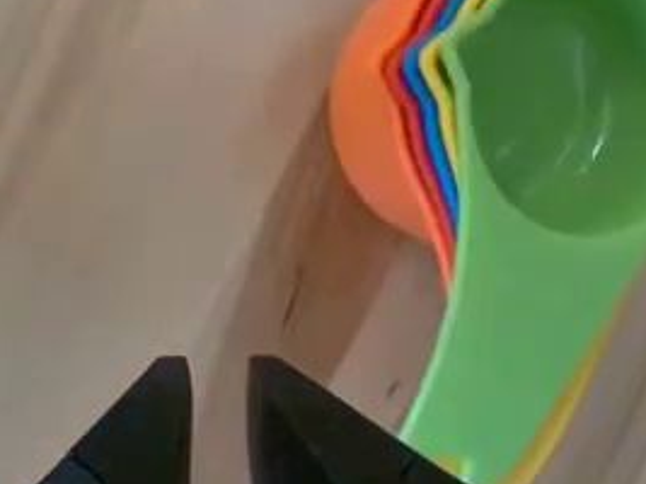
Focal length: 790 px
The range from the camera to pixel x=332, y=446 is 7.9 centimeters.
Taking depth into account, pixel x=202, y=482 and pixel x=332, y=446 are 16.2 centimeters apart.
The distance from the camera to pixel x=579, y=335 is 19.7 centimeters.
Looking at pixel x=189, y=114 and pixel x=412, y=419, the camera sits closer to pixel x=412, y=419.
From where the picture was taken, pixel x=85, y=352 is about 21.2 centimeters away.
